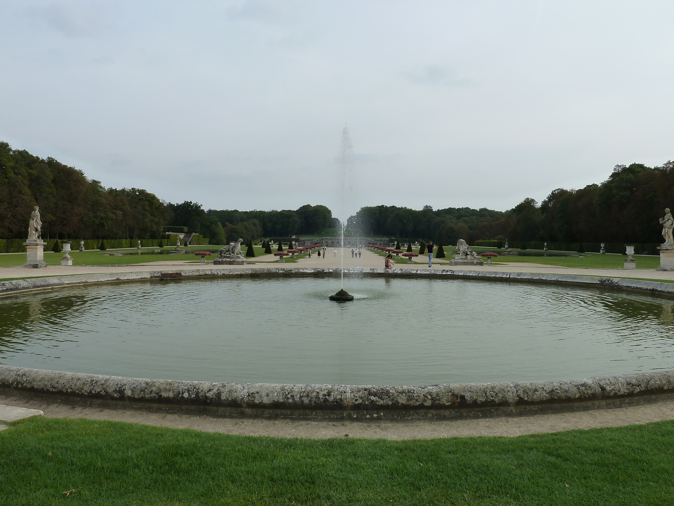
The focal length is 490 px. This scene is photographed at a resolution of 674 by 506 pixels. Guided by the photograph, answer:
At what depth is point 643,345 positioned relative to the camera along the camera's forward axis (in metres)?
8.94

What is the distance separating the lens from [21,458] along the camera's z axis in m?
3.78

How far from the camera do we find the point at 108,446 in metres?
4.05

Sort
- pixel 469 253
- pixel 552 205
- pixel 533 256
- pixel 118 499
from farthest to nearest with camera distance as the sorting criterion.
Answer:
pixel 552 205 > pixel 533 256 > pixel 469 253 > pixel 118 499

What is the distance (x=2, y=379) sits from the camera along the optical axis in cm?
591

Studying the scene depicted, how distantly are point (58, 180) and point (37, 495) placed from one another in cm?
7292

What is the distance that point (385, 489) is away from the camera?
3404 millimetres

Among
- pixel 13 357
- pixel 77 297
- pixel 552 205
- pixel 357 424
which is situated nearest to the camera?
pixel 357 424

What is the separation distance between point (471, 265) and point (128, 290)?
2067 cm

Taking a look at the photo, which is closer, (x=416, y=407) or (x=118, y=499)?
(x=118, y=499)

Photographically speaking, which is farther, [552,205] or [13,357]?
[552,205]

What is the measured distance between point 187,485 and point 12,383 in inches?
146

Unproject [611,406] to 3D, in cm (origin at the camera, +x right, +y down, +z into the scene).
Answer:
(309, 172, 550)

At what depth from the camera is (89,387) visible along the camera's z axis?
5.55m

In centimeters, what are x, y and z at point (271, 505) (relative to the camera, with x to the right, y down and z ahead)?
(-43, 166, 322)

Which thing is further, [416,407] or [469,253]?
[469,253]

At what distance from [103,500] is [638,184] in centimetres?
6589

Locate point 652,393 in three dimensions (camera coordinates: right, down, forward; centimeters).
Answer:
(366, 162, 566)

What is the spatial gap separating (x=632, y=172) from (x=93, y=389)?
2726 inches

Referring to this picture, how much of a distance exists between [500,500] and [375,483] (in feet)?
2.78

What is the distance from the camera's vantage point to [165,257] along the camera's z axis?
41345 millimetres

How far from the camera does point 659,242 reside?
5325 cm

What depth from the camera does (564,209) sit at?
233 feet
